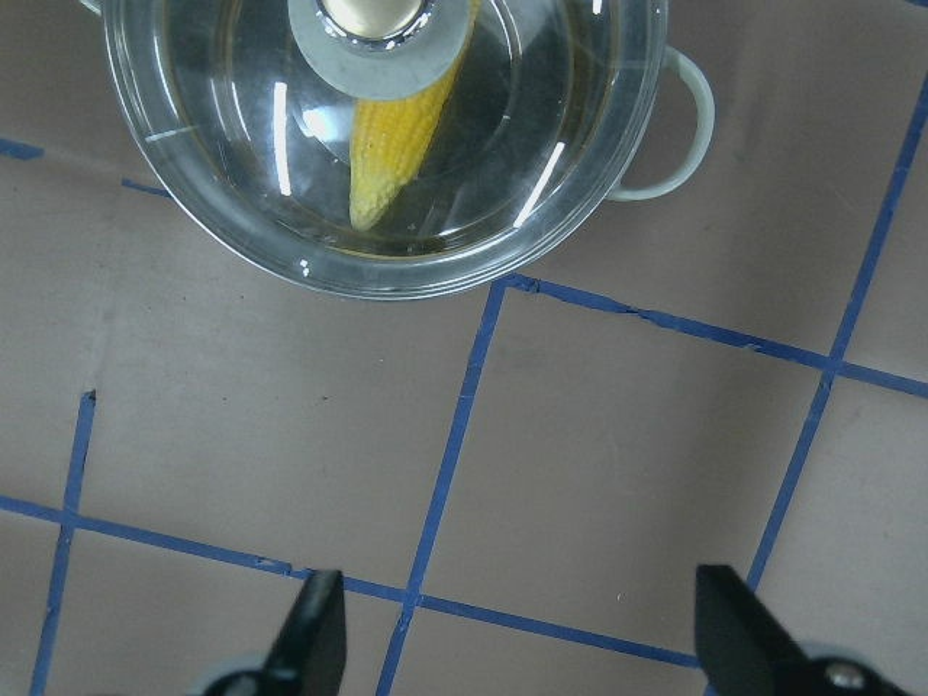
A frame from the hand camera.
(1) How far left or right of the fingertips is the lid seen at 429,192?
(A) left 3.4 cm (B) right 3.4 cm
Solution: A
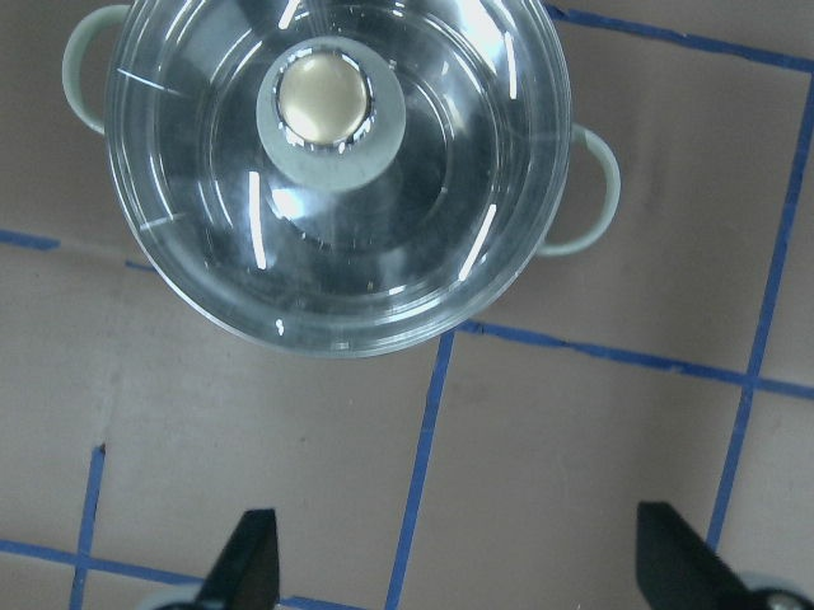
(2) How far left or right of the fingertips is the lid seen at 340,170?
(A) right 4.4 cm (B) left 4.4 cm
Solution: B
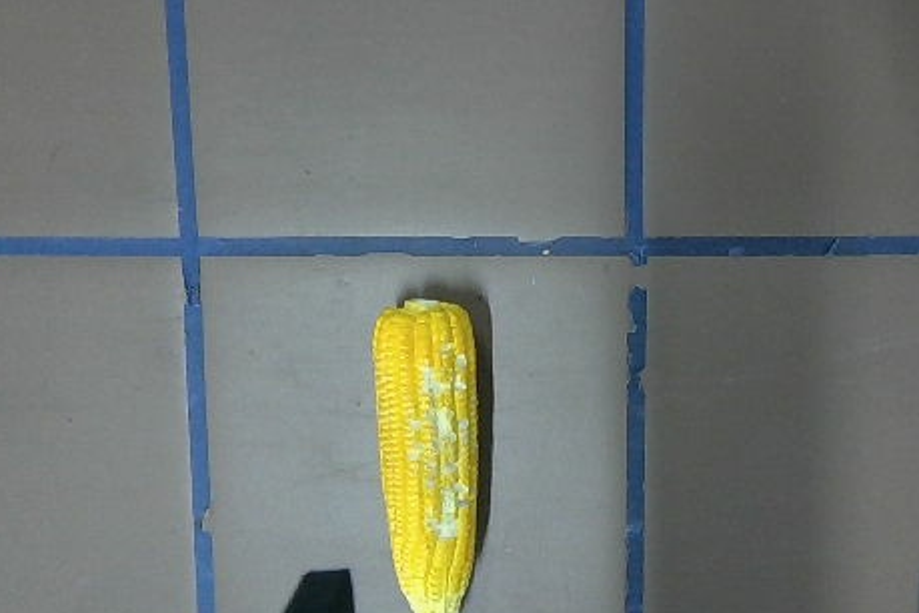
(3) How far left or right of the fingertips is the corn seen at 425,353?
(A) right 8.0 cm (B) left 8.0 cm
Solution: B
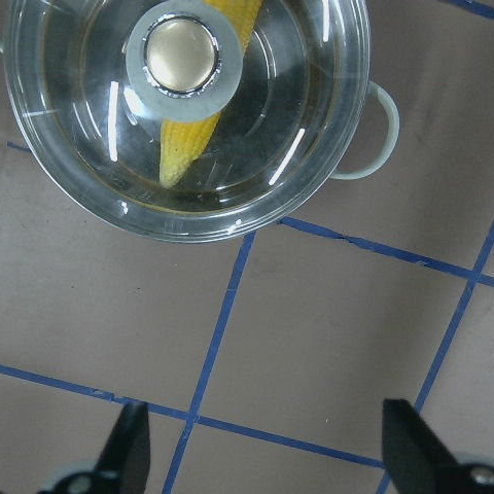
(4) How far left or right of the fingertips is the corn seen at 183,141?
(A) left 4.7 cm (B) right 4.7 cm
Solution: A
